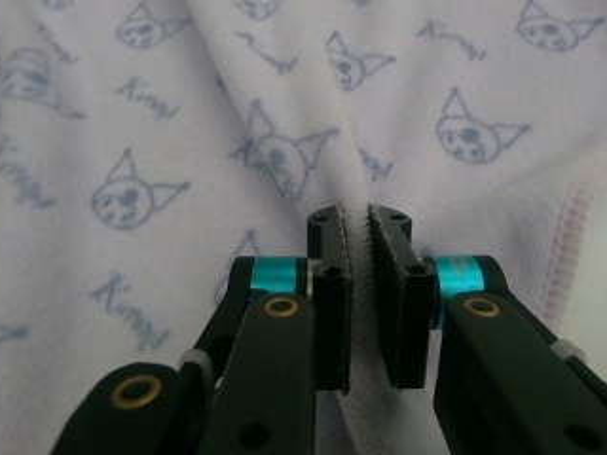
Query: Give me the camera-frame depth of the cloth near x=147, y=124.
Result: 16.7 centimeters
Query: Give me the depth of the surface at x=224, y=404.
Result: 5.2 centimeters
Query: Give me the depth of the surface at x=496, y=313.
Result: 6.7 centimeters
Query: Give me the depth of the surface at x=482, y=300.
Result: 7.0 centimeters
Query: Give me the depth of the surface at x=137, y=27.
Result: 18.3 centimeters
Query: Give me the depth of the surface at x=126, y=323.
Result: 10.8 centimeters
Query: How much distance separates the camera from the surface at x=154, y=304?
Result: 11.1 centimeters
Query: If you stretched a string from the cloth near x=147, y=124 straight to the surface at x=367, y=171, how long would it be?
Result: 9.2 centimeters
